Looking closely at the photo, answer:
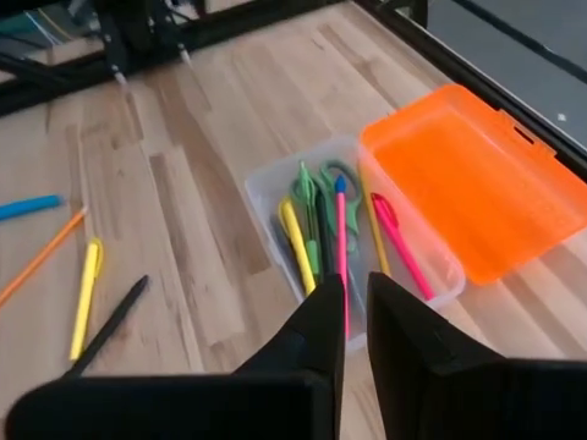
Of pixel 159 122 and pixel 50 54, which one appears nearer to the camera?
pixel 159 122

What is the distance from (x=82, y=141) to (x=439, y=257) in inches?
19.60

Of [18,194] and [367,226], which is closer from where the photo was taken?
[367,226]

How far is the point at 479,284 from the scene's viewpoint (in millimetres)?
329

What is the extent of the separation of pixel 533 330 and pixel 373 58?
435 millimetres

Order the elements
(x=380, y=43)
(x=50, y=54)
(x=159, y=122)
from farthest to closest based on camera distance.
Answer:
(x=50, y=54) > (x=380, y=43) > (x=159, y=122)

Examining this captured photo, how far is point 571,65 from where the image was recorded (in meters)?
1.94

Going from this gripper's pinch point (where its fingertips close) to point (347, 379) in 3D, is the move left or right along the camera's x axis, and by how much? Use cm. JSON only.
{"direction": "right", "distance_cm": 2.8}

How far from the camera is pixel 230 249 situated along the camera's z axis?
1.345 ft

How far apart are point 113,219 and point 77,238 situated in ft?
0.14

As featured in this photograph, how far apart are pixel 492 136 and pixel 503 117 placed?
0.073ft

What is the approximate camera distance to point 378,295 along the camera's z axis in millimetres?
88

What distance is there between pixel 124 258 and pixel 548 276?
41.4cm

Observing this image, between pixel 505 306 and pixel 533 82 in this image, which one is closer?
pixel 505 306

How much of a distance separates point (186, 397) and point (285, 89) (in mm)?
568

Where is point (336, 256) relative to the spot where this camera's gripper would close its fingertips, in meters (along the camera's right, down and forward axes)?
(0.025, 0.015, 0.259)

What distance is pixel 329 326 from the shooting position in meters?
0.07

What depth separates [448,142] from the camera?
1.416 ft

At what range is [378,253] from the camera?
37.0cm

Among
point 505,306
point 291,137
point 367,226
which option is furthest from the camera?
point 291,137

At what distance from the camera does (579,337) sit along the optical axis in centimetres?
30.2

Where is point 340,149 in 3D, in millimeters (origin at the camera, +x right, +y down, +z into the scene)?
(53, -78, 438)

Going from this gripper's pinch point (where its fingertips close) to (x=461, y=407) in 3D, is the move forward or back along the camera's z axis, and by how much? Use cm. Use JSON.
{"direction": "back", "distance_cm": 6.0}

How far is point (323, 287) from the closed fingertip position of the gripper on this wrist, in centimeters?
2.0

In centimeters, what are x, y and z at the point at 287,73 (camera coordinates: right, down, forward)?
(-0.7, -21.8, 59.0)

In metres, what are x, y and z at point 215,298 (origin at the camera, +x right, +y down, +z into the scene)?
(-0.073, 0.075, 0.378)

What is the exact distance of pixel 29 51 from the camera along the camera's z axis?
75.7cm
